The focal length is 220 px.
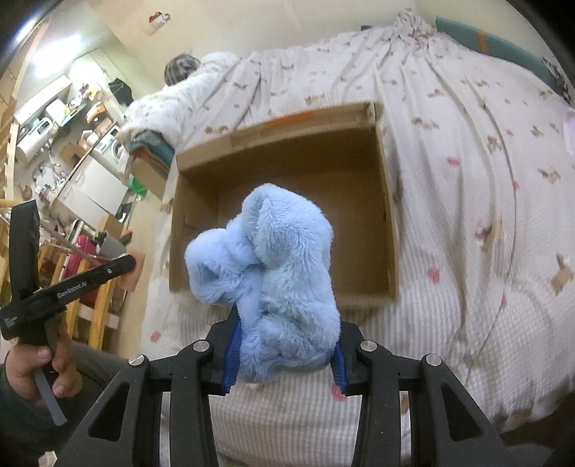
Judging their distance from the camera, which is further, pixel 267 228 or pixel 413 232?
pixel 413 232

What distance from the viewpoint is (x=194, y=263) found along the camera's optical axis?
0.096 meters

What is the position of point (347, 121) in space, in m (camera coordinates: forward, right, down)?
(0.342, 0.111, -0.230)

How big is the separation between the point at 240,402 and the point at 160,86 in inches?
158.40

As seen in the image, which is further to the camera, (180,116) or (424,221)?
(180,116)

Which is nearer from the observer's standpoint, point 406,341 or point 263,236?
point 263,236

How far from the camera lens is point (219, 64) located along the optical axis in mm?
845

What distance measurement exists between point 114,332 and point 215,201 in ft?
4.957

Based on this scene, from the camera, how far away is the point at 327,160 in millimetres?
277

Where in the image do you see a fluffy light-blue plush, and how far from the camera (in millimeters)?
(272, 283), 87 millimeters

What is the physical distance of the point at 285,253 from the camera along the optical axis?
0.085 meters

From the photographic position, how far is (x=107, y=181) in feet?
6.403

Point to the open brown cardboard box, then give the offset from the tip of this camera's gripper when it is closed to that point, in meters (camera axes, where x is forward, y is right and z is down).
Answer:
[350,197], offset (0.167, 0.090, -0.109)

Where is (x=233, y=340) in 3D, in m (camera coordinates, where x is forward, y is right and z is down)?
(0.082, -0.021, 0.037)

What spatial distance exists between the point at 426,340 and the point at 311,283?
0.200 metres

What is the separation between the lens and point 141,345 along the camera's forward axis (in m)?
0.348

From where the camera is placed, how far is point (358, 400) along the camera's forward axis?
0.650 ft

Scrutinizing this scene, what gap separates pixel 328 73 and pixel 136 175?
95.9cm

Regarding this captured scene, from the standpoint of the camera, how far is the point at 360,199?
0.291 metres
